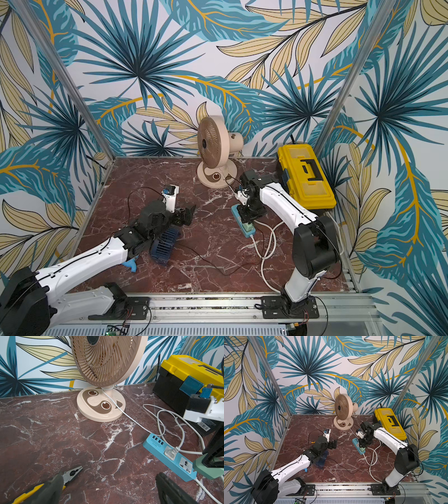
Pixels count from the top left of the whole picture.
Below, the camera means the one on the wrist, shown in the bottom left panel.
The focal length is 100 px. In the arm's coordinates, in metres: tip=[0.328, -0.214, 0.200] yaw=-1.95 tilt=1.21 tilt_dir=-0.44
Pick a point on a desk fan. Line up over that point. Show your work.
Desk fan: pixel (105, 358)
Where the gripper would land: (95, 499)
Error right in the image: about -0.014 m (measured parallel to the ground, though from here the point appears right of the landing spot)
Error up in the image: about 0.253 m
Image right, in the arm's axes = (cos(yaw), sin(yaw)) = (cos(-1.95), sin(-1.95)) = (-0.370, -0.929)
Image up, in the arm's axes = (-sin(yaw), cos(yaw)) = (0.929, -0.370)
Move = error right * image right + error up * image up = -0.014 * (-0.370, -0.929) + 0.253 * (0.929, -0.370) = (0.240, -0.081) m
Target = tip + move = (0.328, -0.214) + (0.240, -0.081) = (0.568, -0.295) m
Distance to move = sqrt(0.240^2 + (-0.081)^2) = 0.253 m
Lined up to begin with (within 0.02 m)? 0.253 >= 0.02, so no
